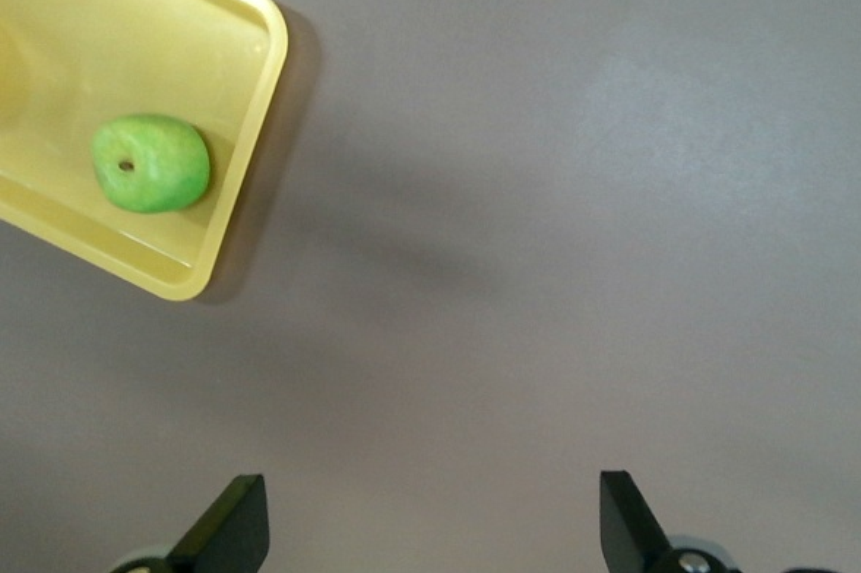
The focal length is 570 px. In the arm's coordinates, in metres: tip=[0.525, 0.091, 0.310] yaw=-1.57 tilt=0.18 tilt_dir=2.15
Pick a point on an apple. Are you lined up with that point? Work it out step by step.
Apple: at (149, 164)
Going straight down, the gripper lands at: (512, 268)
Error right in the picture ≈ -0.258 m
Error up in the picture ≈ 0.088 m
Picture right, in the arm's axes = (cos(yaw), sin(yaw)) = (cos(-1.57), sin(-1.57)) = (0.001, -1.000)
Picture up, in the arm's axes = (-sin(yaw), cos(yaw)) = (1.000, 0.001)
Move = error right × picture right + error up × picture up = -0.258 × (0.001, -1.000) + 0.088 × (1.000, 0.001) = (0.088, 0.258) m
New position = tip + move = (0.525, 0.091) + (0.088, 0.258) = (0.613, 0.349) m
Distance to move = √(0.088² + 0.258²) = 0.273 m
Lined up (within 0.02 m)? 0.273 ≥ 0.02, so no
